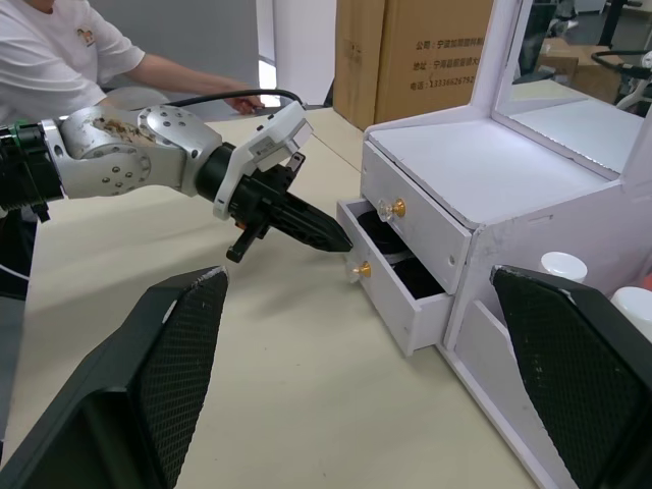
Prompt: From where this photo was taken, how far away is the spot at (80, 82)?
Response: 31.1in from the camera.

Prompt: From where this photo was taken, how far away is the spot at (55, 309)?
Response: 13.0in from the camera.

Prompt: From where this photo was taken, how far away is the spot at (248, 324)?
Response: 12.4in from the camera.

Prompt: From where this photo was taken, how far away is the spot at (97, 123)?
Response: 11.2in from the camera.

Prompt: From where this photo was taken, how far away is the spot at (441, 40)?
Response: 23.7in from the camera.

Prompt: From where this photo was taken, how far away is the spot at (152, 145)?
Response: 11.6in from the camera.

